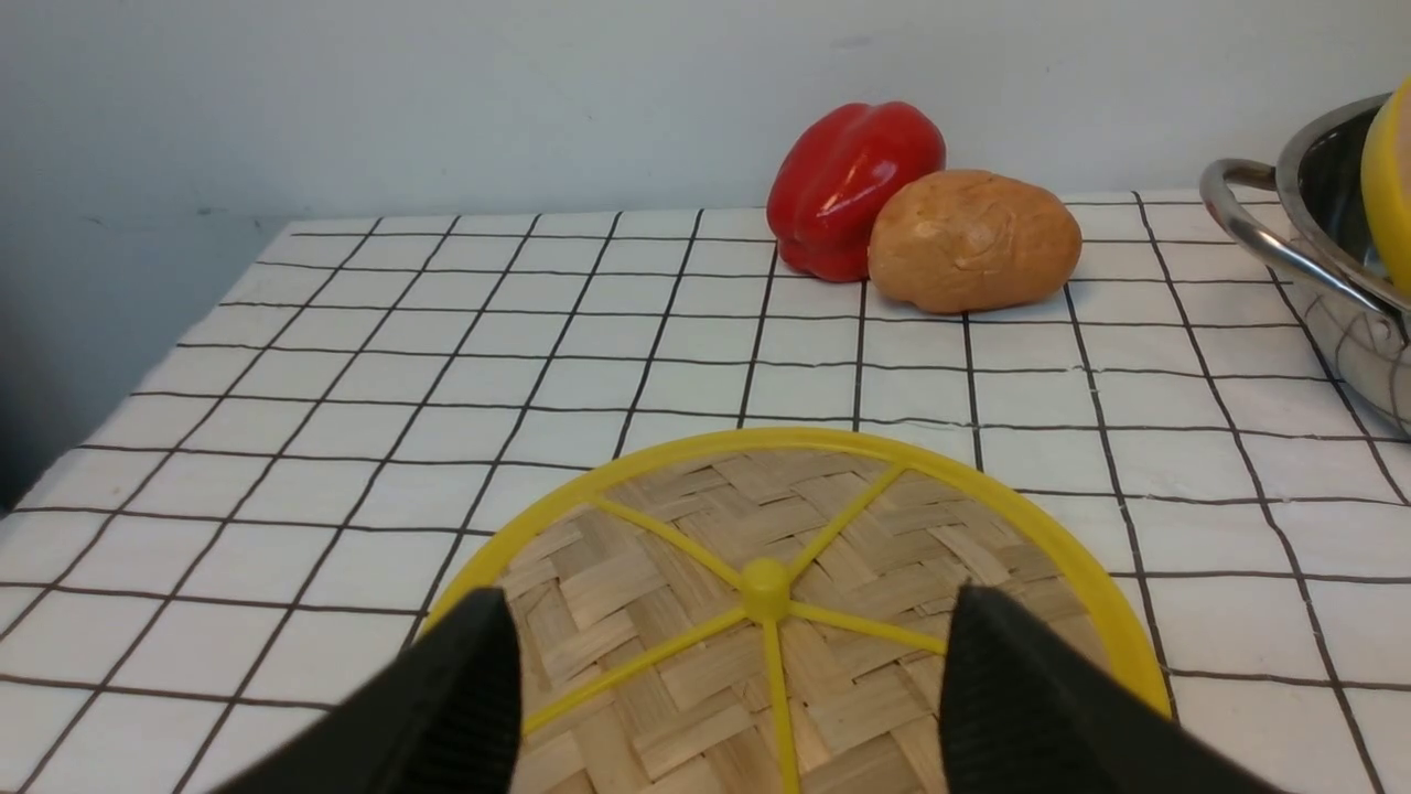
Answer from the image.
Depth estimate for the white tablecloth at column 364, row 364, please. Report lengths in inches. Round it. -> Roughly 18 inches from the viewpoint.
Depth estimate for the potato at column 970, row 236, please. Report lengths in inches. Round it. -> Roughly 17 inches from the viewpoint.
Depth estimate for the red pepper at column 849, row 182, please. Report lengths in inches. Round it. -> Roughly 18 inches from the viewpoint.
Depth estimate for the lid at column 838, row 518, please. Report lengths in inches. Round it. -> Roughly 13 inches from the viewpoint.
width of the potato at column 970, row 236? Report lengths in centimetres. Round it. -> Best guess: 6 centimetres.
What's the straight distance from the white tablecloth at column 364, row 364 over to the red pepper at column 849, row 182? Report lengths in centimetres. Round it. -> Best guess: 24 centimetres.
